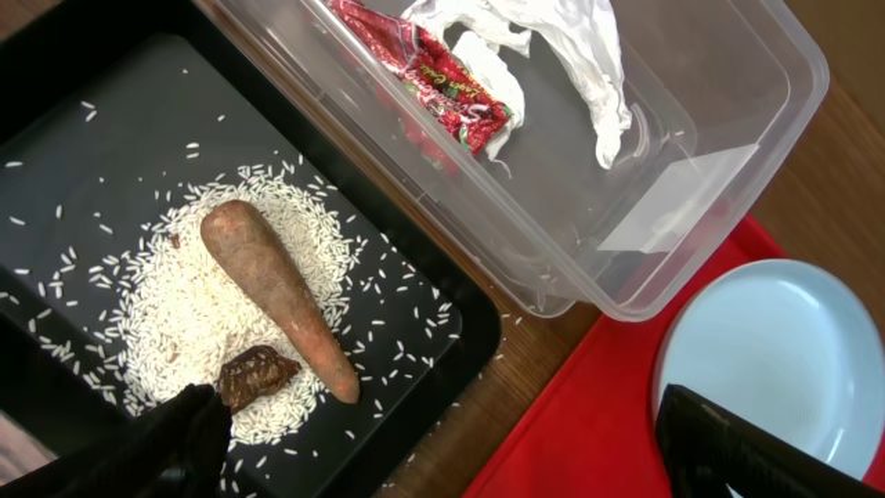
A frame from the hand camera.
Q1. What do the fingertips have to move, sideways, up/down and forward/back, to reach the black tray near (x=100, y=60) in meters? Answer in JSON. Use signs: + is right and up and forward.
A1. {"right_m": -0.187, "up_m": 0.059, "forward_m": 0.192}

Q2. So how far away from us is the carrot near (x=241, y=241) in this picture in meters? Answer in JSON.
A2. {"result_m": 0.222}

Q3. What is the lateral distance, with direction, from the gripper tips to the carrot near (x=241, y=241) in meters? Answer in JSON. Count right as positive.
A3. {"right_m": -0.100}

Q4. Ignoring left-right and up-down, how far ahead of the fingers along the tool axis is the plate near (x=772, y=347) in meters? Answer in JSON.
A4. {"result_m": 0.192}

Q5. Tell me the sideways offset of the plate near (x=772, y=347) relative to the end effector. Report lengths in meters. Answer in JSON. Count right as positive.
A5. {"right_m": 0.243}

